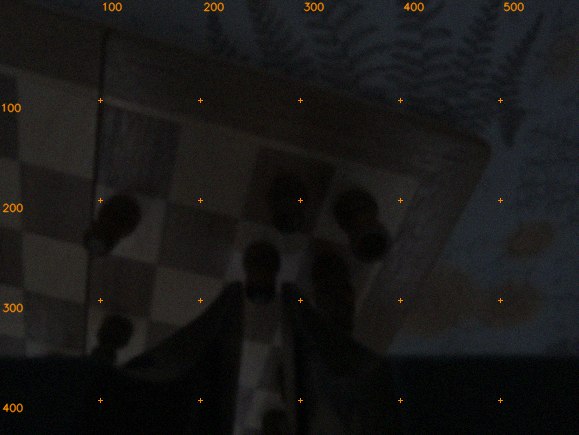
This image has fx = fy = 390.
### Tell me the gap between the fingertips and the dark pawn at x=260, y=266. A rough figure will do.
1 cm

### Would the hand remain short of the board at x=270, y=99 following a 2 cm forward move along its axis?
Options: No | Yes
Yes

